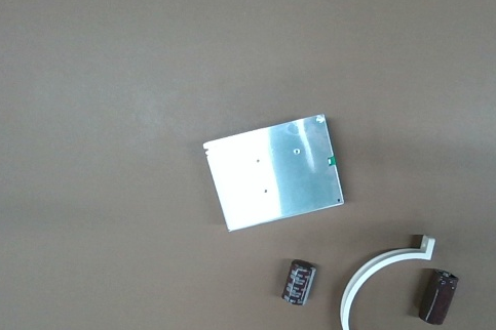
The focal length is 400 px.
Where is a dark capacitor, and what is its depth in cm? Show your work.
Position in the image: (299, 284)
Opposite edges: (293, 304), (305, 261)
Apparent span = sqrt((305 - 293)**2 + (304 - 261)**2) = 45 px
Actual span ~ 5.2 cm
Depth = focal length * actual span / apparent span = 400 * 5.2 / 45 = 46.2 cm
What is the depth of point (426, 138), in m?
0.457
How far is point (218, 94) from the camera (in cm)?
44.2
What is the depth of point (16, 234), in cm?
46.7
